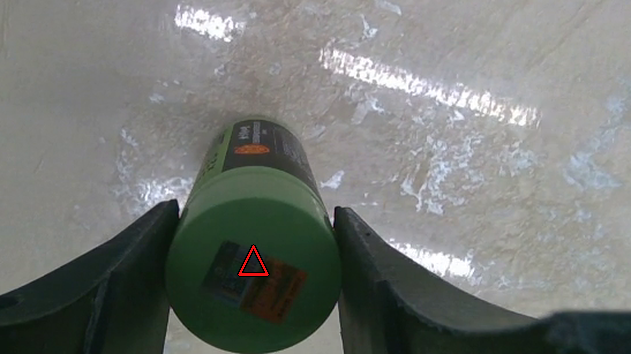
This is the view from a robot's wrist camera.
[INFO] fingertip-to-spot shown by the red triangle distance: 2.8 cm
